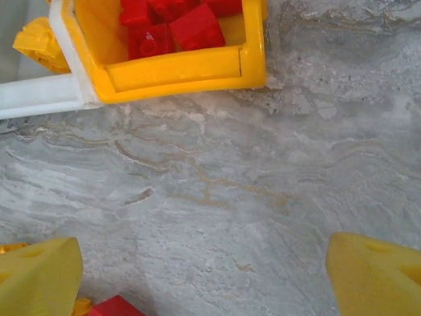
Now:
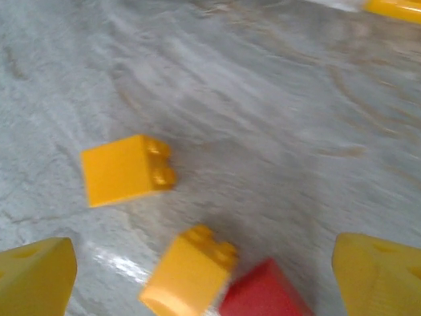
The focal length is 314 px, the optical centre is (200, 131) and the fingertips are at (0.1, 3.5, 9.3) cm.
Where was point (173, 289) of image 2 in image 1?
out of view
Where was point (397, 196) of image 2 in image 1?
[181, 212]
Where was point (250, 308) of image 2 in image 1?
out of view
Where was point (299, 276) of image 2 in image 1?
[140, 300]
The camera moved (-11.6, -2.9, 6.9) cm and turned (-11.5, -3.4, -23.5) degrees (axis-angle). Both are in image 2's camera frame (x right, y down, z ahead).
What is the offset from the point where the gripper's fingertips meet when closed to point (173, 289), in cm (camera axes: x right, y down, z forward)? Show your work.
In image 1: out of view, so can't triangulate
Estimated depth ≈ 15.0 cm
Right of the camera = (x − centre x) × depth / focal length = (173 − 200) × 15.0 / 314 = -1.3 cm
Down from the camera = (y − centre y) × depth / focal length = (289 − 131) × 15.0 / 314 = 7.5 cm
From the fingertips = (right, down, depth) − fingertips = (-1.3, 7.5, 15.0) − (0.1, 3.5, 9.3) = (-1.4, 4.0, 5.7) cm
Between the fingers? no
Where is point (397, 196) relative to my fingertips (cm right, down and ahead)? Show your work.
In image 1: (181, 212)
Lens distortion: small
Corrected for the turn = (181, 212) rotated by (11.5, 3.4, 23.5) degrees = (182, 139)
Parallax in x = 182 − 397 = -215 px
Pixels from centre = 182 − 200 = -18 px
Depth = (focal length × move right − pixels from centre × move ahead) / parallax = (314 × (-11.6) − (-18) × 6.9) / (-215) = (-3642.4 − (-124.2)) / (-215) = -3518.2 / (-215) = 16.4 cm
Right of the camera = (x − centre x) × depth / focal length = (397 − 200) × 16.4 / 314 = 10.3 cm
Down from the camera = (y − centre y) × depth / focal length = (196 − 131) × 16.4 / 314 = 3.4 cm
From the fingertips = (right, down, depth) − fingertips = (10.3, 3.4, 16.4) − (0.1, 3.5, 9.3) = (10.2, -0.1, 7.1) cm
Between the fingers? no
